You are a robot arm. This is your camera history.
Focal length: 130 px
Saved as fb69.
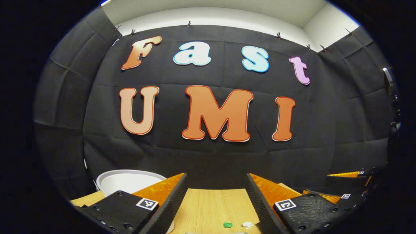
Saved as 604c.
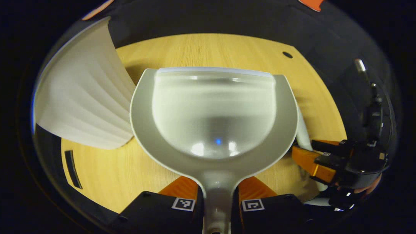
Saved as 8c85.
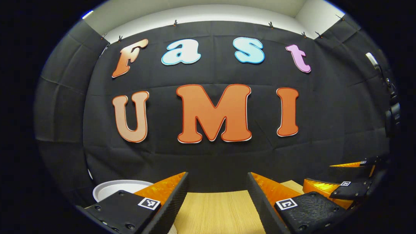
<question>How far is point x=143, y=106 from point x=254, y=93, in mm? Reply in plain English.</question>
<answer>Roughly 390 millimetres in a straight line.</answer>
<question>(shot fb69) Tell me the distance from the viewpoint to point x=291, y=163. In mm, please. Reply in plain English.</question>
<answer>Estimated at 581 millimetres.</answer>
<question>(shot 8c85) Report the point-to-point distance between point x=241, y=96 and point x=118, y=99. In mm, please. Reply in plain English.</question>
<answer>That's roughly 477 millimetres.</answer>
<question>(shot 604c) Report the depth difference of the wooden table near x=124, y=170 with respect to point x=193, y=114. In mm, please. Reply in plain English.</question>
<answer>31 millimetres farther.</answer>
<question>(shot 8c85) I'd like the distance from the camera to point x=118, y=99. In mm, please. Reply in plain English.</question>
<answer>Roughly 405 millimetres.</answer>
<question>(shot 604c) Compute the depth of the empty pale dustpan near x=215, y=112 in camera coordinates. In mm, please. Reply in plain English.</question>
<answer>154 millimetres or so.</answer>
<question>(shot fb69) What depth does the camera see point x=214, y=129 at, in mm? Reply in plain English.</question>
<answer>Roughly 590 millimetres.</answer>
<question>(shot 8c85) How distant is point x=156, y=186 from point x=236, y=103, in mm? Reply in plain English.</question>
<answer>Looks like 340 millimetres.</answer>
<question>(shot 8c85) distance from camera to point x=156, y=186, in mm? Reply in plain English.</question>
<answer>Somewhere near 97 millimetres.</answer>
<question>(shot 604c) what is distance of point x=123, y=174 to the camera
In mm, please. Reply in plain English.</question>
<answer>The depth is 181 millimetres.</answer>
